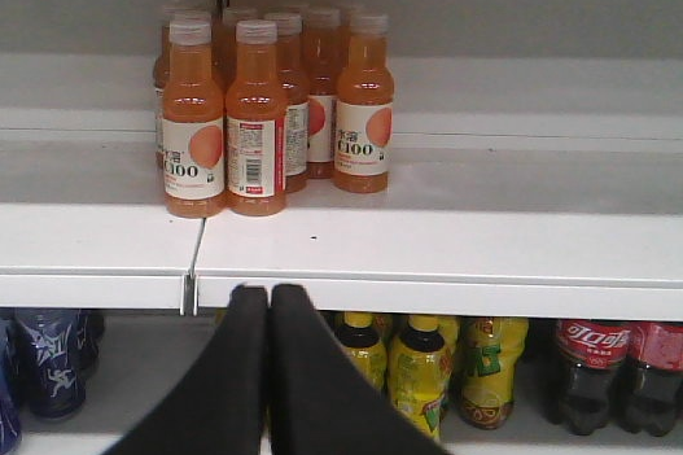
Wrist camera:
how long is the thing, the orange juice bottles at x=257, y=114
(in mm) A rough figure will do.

Roughly 199 millimetres.

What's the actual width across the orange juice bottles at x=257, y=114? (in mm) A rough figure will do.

Roughly 58 millimetres.

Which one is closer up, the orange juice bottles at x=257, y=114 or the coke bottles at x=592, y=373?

The orange juice bottles.

